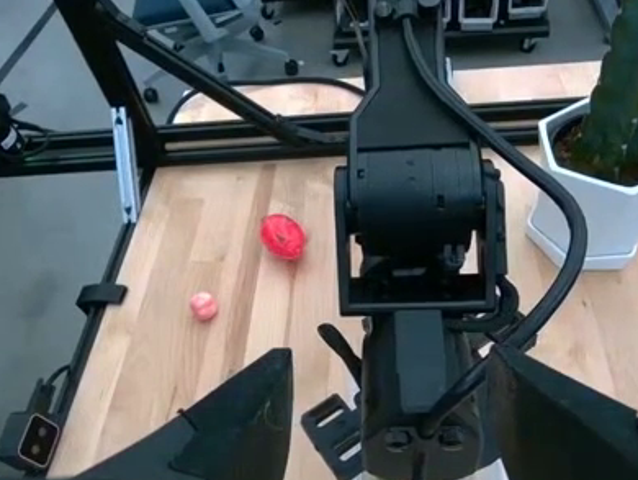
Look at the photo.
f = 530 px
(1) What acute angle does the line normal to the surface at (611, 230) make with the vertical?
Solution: 85°
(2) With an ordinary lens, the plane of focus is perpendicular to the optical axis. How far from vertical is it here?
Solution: 49°
